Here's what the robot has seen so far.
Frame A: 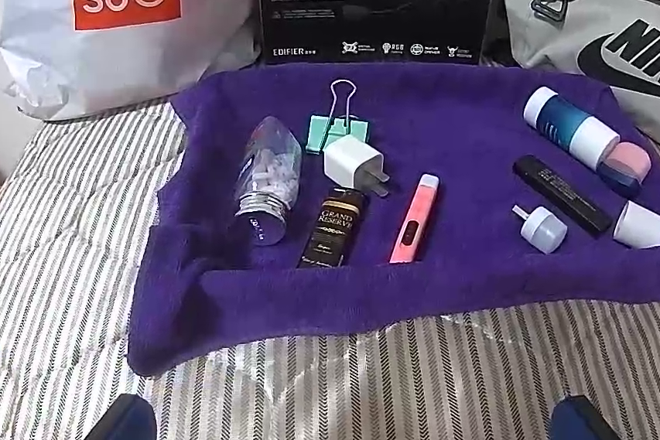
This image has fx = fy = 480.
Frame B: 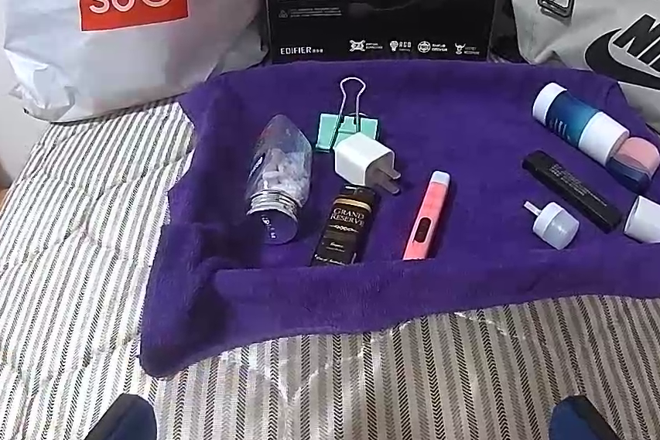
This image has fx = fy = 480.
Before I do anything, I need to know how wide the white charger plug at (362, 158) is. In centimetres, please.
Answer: 3.9
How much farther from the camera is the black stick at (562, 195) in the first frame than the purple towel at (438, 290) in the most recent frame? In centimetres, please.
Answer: 6.3
